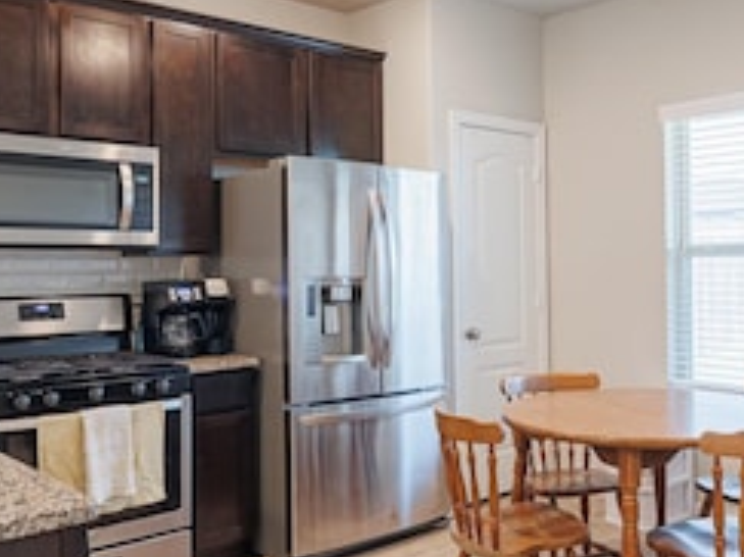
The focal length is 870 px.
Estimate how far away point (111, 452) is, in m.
3.186
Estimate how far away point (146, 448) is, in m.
3.314
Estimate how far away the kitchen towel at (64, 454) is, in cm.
308.1
